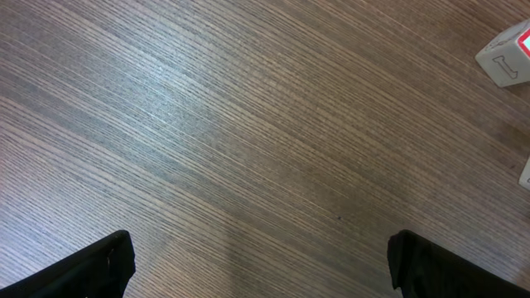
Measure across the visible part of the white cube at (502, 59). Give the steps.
Physical size ≈ 3.7 cm
Opposite edges: (502, 32), (502, 86)
Size in pixels = 86 - 32 = 54 px
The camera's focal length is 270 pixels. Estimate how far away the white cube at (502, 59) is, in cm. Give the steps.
Depth = focal length * physical size / size in pixels = 270 * 3.7 / 54 = 18.5 cm
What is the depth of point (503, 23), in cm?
19.7
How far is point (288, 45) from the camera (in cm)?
19.2
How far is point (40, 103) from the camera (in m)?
0.185
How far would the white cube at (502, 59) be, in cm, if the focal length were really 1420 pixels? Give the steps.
Depth = focal length * physical size / size in pixels = 1420 * 3.7 / 54 = 97.3 cm
